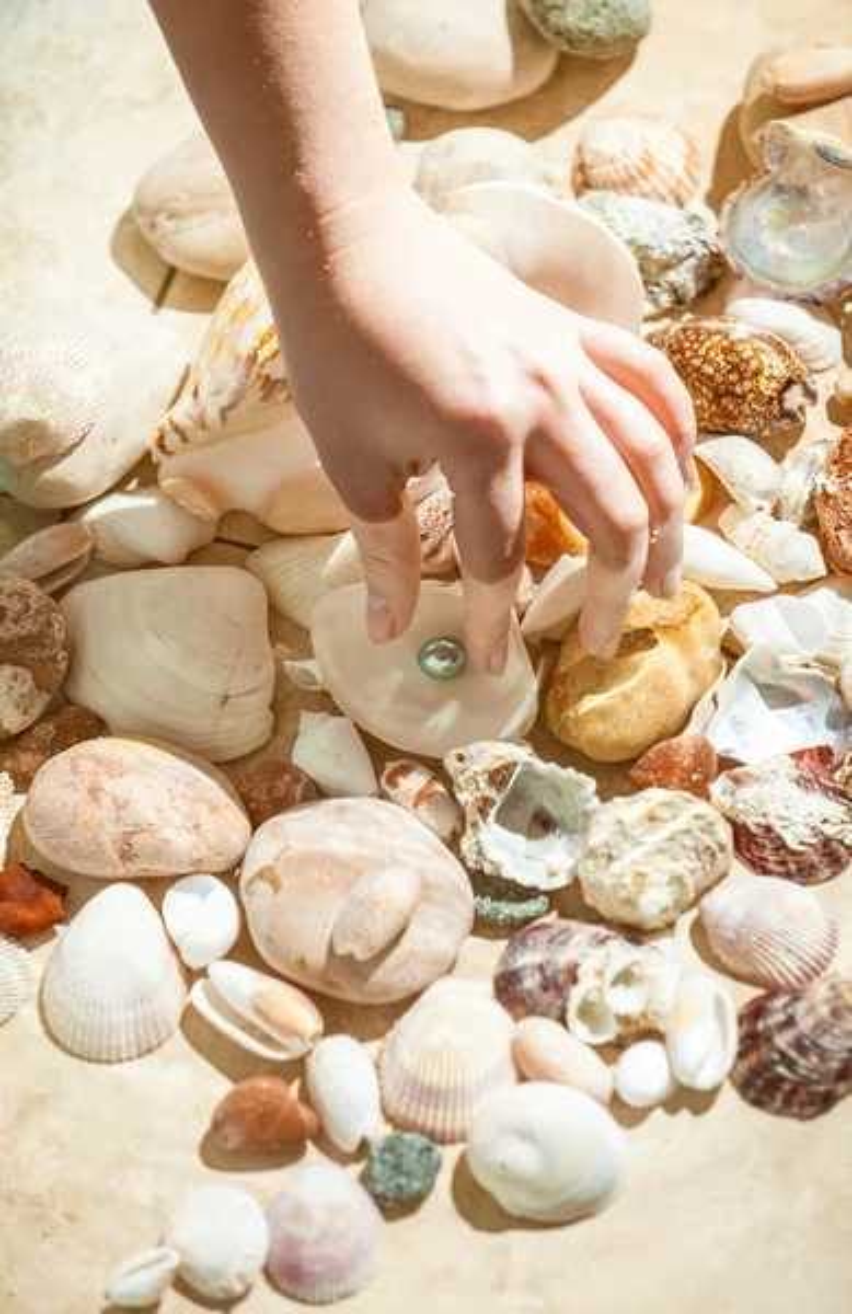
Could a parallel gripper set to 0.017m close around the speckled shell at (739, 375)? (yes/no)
no
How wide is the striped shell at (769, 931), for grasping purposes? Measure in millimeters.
38mm
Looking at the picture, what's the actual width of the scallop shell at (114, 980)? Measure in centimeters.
3.8cm
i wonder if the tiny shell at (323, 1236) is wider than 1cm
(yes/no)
yes
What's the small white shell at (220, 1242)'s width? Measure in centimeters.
2.9cm
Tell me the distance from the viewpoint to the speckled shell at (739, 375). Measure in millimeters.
647mm
